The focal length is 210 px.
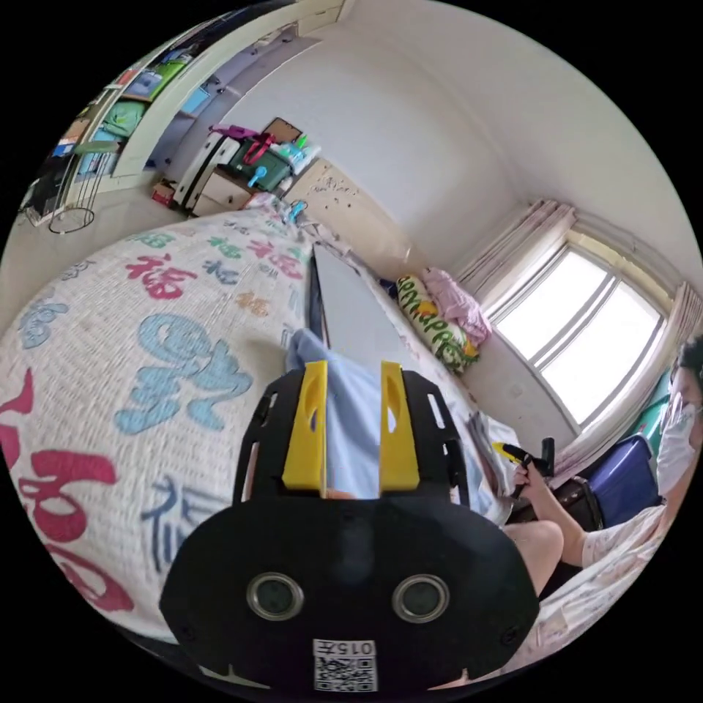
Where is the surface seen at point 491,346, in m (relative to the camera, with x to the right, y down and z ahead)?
(1.261, -0.116, 1.682)

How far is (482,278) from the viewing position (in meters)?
1.95

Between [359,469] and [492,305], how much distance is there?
2.25 metres

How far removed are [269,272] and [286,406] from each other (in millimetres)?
559

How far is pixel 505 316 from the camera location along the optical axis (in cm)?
194.3

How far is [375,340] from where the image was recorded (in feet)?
2.24

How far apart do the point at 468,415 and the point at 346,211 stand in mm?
2111

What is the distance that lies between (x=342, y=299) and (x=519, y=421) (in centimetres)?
161.7

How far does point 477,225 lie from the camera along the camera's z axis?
2.08m

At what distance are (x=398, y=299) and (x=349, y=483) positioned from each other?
200.1cm

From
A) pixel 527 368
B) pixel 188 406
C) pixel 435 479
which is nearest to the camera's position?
pixel 435 479

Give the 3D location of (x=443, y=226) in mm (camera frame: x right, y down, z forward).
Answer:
(1059, -1593, 2065)

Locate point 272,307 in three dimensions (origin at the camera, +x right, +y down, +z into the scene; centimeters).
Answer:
(-18.4, -11.3, 42.6)

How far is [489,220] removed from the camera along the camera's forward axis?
2.03m

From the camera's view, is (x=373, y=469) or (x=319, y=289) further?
(x=319, y=289)

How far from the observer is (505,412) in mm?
1403

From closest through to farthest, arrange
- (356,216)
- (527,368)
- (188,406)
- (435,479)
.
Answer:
(435,479) → (188,406) → (527,368) → (356,216)

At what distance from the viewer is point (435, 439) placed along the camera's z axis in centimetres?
7.4

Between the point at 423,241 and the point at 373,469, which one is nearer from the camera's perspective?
the point at 373,469

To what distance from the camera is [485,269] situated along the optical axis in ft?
6.39

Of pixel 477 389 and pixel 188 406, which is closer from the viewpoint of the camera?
pixel 188 406

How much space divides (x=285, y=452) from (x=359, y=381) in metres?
0.36

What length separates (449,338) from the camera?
4.867ft
